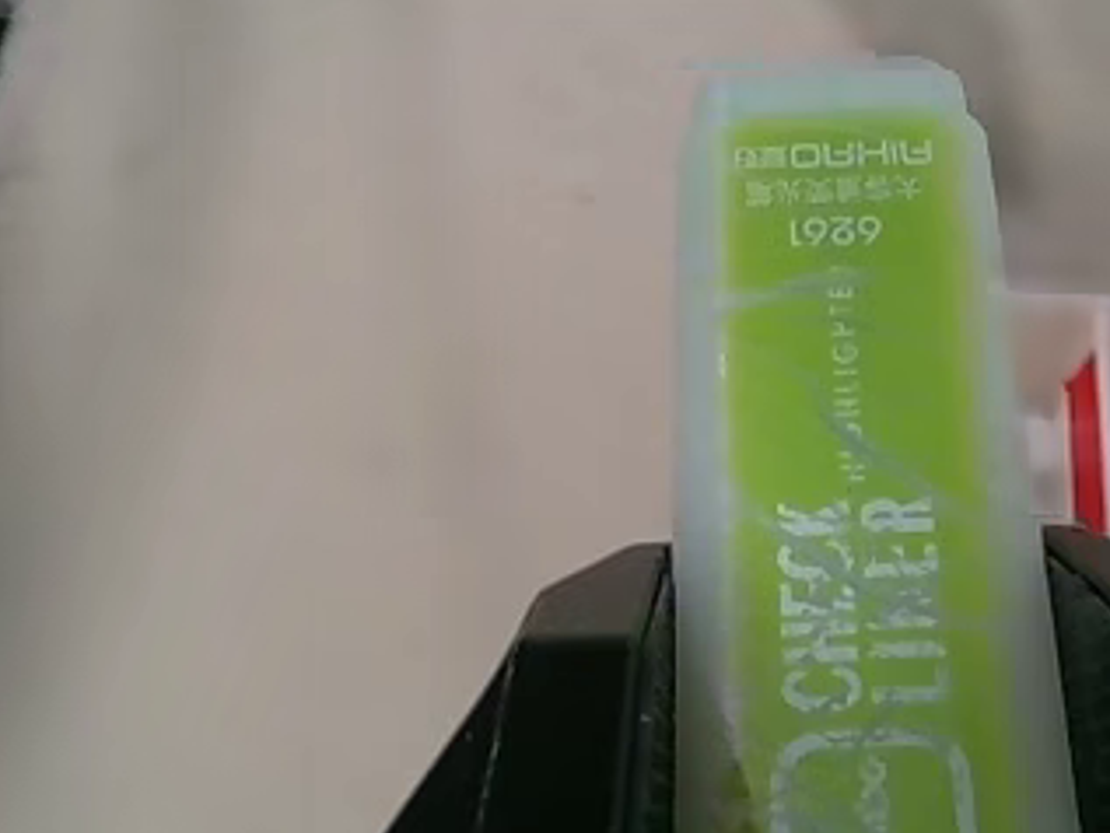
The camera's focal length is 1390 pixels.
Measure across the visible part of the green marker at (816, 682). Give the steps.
Physical span ≈ 2.3 cm
Edges: (681, 682), (1055, 682)
Apparent span = 1055 - 681 = 374 px
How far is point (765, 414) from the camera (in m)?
0.096
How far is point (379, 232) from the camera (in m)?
0.169
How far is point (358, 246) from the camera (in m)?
0.168
